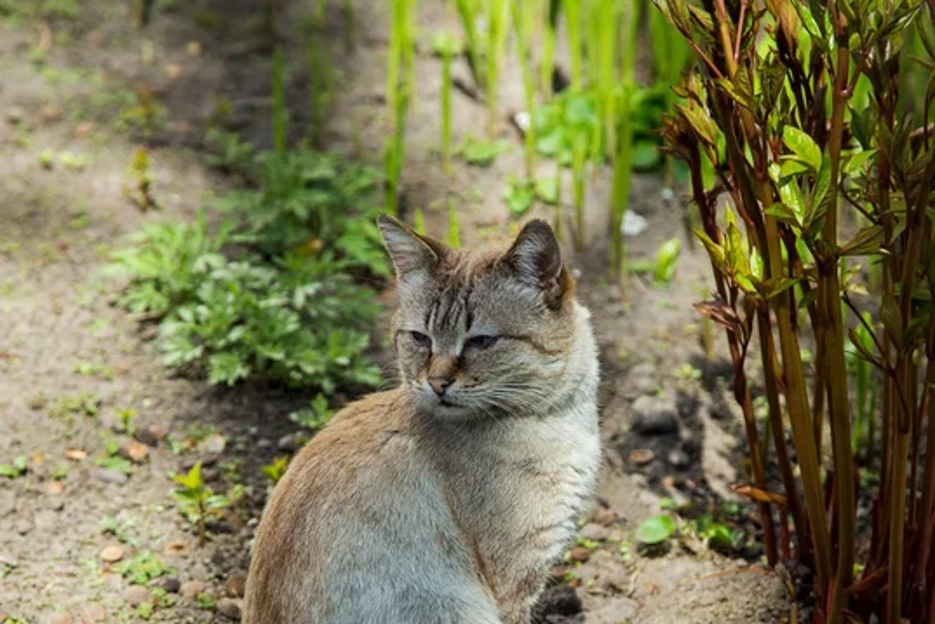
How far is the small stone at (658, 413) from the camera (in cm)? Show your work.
Opposite edges: (630, 416), (678, 416)
True size: about 14.8 cm
Apparent size = 678 - 630 = 48 px
Focal length: about 1380 px
Distance from the camera = focal length * true size / apparent size = 1380 * 14.8 / 48 = 425.5 cm
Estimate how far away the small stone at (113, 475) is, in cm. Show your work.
Opposite edges: (94, 472), (128, 478)
True size: about 10.1 cm
Apparent size = sqrt((128 - 94)^2 + (478 - 472)^2) = 35 px
Distance from the camera = focal length * true size / apparent size = 1380 * 10.1 / 35 = 398.2 cm
